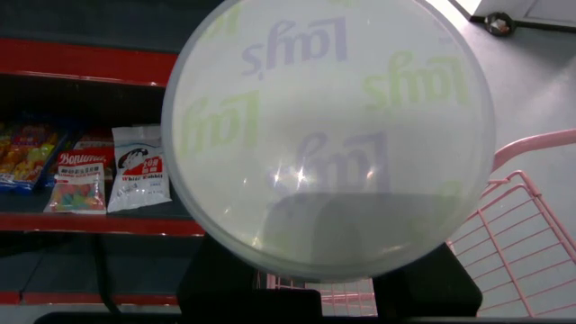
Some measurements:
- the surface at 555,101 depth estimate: 2.29 metres.
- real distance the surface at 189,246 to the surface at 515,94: 2.62 metres.
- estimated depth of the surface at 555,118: 2.18 metres.
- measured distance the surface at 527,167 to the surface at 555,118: 0.78 metres.
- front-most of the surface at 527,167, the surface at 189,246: The surface at 189,246.
